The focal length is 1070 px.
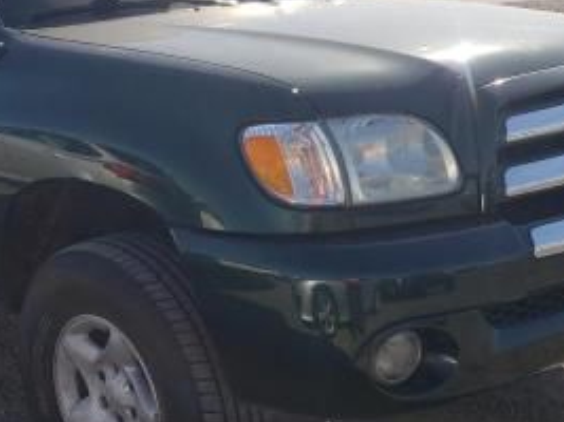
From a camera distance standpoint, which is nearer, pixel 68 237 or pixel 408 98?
pixel 408 98

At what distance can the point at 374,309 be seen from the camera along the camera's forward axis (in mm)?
2473

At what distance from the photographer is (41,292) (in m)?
3.01

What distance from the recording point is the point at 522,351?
2675 mm

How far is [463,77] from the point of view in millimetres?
2775

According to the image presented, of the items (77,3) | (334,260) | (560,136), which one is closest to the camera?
(334,260)

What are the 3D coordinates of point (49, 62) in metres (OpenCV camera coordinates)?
(-0.67, -0.43, 3.07)

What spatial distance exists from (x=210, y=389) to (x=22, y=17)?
142cm

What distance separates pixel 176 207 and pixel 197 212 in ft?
0.22

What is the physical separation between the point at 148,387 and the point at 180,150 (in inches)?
25.6

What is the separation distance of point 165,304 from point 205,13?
121 centimetres

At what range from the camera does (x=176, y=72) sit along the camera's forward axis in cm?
278

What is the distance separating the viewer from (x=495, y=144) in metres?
2.76

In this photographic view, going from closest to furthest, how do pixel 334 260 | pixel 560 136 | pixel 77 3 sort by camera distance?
pixel 334 260 < pixel 560 136 < pixel 77 3

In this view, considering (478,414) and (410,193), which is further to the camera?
(478,414)

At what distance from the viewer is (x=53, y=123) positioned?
2.98m

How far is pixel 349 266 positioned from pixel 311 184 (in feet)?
0.75

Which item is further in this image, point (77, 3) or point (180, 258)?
point (77, 3)

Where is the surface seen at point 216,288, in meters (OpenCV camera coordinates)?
(-0.16, 0.19, 2.60)

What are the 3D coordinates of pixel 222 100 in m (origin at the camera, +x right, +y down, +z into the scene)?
(-0.15, -0.27, 2.66)

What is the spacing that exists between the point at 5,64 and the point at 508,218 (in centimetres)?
153

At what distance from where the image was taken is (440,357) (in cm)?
261

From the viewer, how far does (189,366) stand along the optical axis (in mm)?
2659
